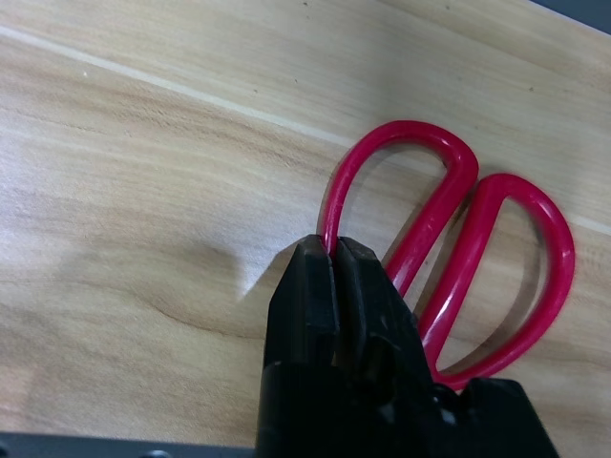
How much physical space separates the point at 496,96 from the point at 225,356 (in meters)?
0.14

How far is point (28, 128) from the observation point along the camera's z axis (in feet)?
0.40

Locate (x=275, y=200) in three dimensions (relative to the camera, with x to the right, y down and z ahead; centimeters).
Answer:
(-1.0, -1.1, 13.4)

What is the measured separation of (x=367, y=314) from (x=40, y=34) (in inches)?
5.44

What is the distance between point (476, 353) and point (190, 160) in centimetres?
12.8

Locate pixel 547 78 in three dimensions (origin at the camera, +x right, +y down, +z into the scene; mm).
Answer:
(100, -63, 151)

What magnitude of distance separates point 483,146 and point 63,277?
16.1cm

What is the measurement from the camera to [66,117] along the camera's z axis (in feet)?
0.41

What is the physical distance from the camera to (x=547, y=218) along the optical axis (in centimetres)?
14.4

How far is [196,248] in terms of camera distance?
0.13 meters

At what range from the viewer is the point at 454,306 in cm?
13.0

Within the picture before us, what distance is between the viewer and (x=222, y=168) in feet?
0.43

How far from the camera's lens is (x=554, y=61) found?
0.15m

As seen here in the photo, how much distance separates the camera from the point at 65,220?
0.12 m

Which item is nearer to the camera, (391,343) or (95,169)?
(391,343)

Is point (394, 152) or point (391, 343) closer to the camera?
point (391, 343)

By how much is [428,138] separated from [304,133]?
0.152 feet

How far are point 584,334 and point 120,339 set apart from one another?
184mm

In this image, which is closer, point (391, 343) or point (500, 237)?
point (391, 343)

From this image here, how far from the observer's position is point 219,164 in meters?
0.13

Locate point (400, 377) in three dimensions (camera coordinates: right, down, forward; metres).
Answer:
(0.017, 0.025, 0.064)
